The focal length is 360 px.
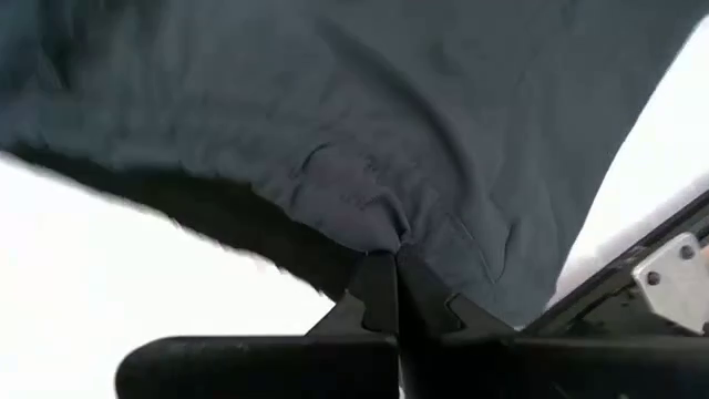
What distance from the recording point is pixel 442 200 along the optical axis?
0.686 feet

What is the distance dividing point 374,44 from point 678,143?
0.802ft

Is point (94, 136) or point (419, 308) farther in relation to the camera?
point (94, 136)

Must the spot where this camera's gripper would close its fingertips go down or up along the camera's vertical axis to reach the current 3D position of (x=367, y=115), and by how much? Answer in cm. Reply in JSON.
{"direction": "up", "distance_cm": 6.6}

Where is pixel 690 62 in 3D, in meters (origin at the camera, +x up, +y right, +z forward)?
(0.100, 0.243, 0.258)

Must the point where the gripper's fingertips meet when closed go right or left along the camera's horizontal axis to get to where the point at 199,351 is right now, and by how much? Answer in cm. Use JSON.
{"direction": "left", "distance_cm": 2.5}

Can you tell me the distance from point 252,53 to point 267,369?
0.18 meters

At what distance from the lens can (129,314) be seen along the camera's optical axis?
0.19m

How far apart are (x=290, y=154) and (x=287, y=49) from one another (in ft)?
0.19

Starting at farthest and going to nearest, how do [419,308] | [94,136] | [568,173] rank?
1. [568,173]
2. [94,136]
3. [419,308]

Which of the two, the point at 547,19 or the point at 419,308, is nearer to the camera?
the point at 419,308

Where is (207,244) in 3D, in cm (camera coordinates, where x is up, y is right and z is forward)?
(-2.4, -8.2, 19.8)

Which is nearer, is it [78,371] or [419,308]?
[419,308]

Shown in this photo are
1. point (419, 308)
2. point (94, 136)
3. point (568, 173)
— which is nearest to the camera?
point (419, 308)

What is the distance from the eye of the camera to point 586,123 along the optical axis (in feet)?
0.78

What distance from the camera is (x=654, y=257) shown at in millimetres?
246

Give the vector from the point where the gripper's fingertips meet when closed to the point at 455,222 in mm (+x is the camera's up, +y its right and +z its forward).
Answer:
(6, 48, 102)

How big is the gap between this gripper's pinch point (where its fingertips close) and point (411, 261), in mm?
18

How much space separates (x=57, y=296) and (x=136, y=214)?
58mm

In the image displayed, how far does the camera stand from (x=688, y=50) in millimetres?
255

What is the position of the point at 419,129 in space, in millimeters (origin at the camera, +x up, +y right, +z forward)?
(41, 37, 207)

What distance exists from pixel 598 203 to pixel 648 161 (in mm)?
51

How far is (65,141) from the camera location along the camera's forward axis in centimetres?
17.0

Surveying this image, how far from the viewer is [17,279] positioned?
0.18 metres

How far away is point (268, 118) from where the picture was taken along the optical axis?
0.609ft

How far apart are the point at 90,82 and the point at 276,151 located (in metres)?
0.09

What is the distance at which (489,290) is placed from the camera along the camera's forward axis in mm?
223
